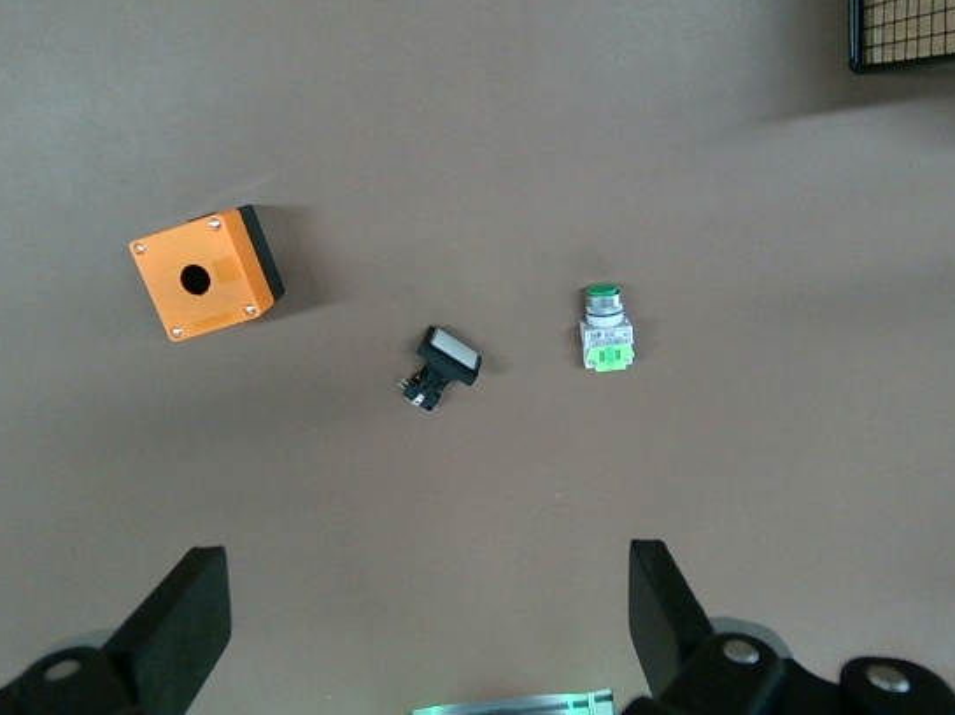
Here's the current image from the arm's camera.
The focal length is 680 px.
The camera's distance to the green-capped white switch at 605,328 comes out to 20 inches.
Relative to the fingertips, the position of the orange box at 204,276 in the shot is higher.
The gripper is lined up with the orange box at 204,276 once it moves 7 inches to the left and 2 inches up.
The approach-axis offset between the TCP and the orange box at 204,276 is 13 inches.
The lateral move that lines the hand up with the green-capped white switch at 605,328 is 4 inches to the right.
